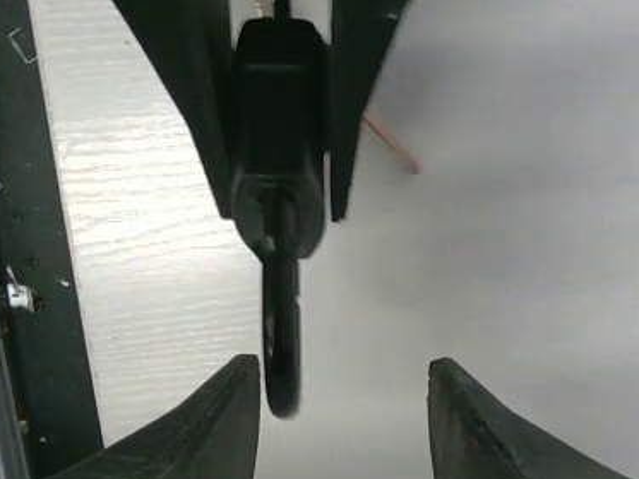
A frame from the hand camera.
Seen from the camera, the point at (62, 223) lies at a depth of 28.6 centimeters.
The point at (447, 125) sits 26.3 centimeters from the camera.
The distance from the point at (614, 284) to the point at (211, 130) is 18.1 centimeters.
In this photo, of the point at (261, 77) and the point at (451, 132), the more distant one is the point at (451, 132).
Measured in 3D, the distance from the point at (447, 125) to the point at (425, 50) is 3.0 centimeters.
